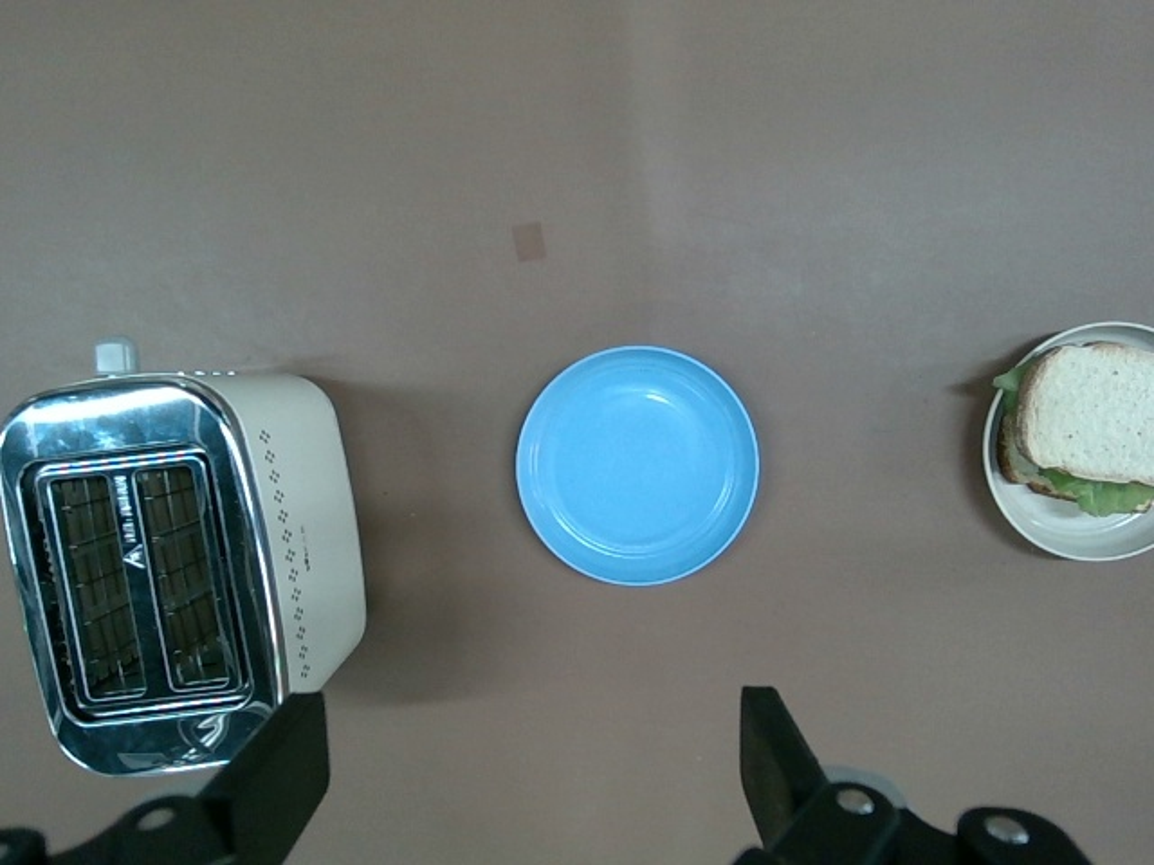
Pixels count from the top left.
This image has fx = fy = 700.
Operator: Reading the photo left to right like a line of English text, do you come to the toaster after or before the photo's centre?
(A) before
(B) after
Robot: A
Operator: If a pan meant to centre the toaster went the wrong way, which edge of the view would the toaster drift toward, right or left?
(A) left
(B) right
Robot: A
